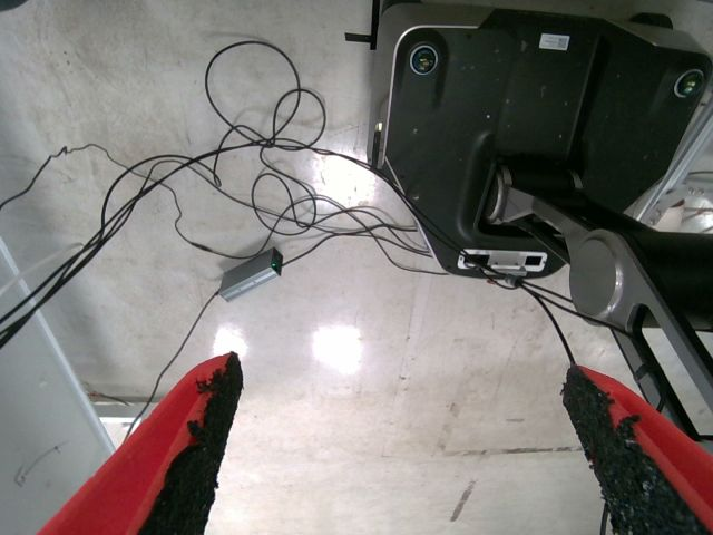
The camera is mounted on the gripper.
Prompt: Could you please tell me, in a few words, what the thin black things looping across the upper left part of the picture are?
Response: Black cables

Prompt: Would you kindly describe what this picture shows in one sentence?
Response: Two red gripper fingers with rough black inner surfaces reach in over a pale, shiny floor, with tangled black cables, a small grey box and a large dark robotic-looking device beyond them.

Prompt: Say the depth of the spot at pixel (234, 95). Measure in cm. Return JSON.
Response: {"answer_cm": 104.6}

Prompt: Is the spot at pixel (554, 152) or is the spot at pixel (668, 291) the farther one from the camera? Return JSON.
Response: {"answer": "spot at pixel (554, 152)"}

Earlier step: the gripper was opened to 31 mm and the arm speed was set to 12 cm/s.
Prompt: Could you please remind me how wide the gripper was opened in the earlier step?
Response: The gripper was opened to 31 mm.

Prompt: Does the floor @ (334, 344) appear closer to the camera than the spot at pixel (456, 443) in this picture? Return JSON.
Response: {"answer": true}

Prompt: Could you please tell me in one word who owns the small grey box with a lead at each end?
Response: Unknown

